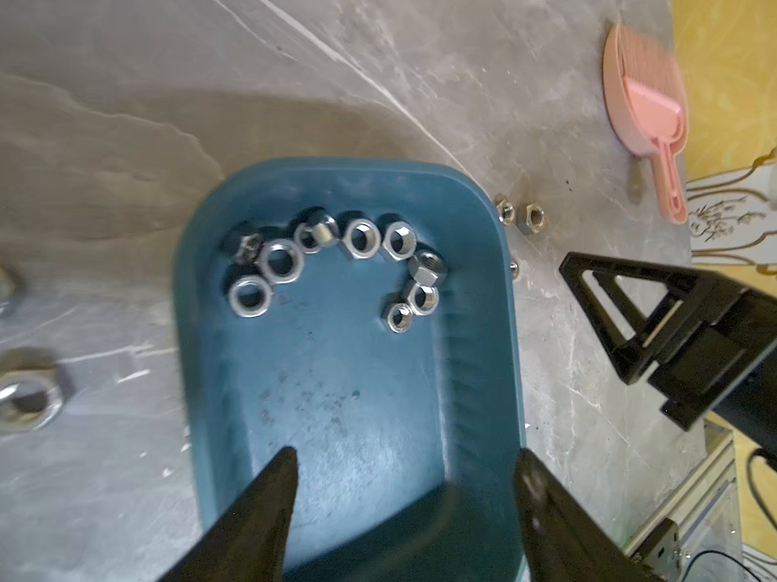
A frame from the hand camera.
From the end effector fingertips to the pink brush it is 44.0 cm.
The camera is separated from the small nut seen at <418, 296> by 23.3 cm.
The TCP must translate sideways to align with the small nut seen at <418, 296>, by 1.4 cm right.
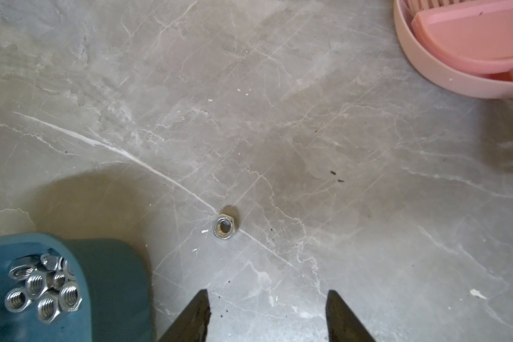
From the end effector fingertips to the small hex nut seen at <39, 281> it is 23.8 cm.
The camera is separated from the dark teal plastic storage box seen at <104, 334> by 13.0 cm.
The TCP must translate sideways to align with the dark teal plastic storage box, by 10.1 cm left.
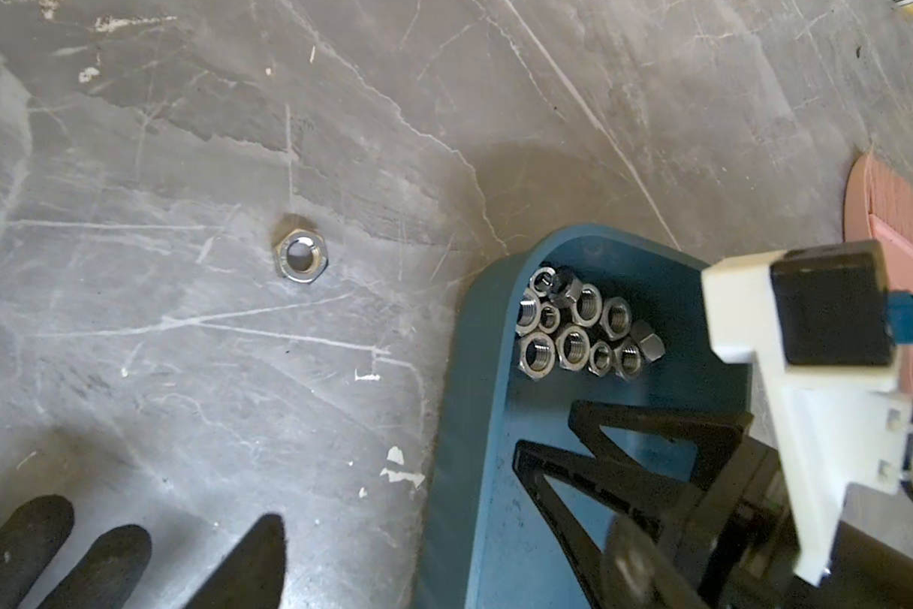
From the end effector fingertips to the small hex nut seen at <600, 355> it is 23.1 cm.
